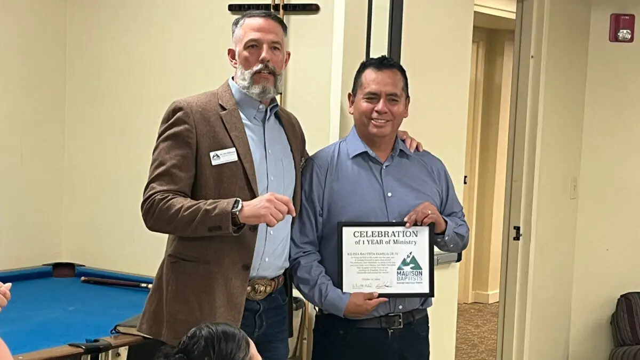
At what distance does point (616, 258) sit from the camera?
4152 mm

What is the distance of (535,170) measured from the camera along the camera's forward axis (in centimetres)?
372

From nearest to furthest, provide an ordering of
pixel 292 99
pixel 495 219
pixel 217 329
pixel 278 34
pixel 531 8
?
pixel 217 329, pixel 278 34, pixel 292 99, pixel 531 8, pixel 495 219

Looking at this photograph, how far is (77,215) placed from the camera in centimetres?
396

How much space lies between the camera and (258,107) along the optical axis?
6.72 feet

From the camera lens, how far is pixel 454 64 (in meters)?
3.09

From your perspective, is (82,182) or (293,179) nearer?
(293,179)

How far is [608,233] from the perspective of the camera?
414 centimetres

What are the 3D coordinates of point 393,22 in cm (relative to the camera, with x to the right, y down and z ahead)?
(27, -58, 260)

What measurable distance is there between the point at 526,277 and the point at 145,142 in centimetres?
213

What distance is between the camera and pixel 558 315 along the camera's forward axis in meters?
4.07

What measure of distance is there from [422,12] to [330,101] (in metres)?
0.53

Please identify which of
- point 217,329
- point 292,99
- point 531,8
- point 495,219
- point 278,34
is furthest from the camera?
point 495,219

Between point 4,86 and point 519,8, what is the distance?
8.98 ft

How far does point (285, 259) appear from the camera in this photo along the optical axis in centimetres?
209

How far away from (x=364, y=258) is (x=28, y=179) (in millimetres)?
2437

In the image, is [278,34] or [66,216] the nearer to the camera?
[278,34]

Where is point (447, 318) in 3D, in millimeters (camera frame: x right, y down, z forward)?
(559, 610, 3109)

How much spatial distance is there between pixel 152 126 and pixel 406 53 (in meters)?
1.49

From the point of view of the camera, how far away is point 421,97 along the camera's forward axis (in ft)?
9.73

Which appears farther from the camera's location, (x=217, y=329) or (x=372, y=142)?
(x=372, y=142)

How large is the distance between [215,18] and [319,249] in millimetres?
1672

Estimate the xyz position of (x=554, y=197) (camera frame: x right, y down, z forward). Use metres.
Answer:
(1.30, 0.10, 3.92)
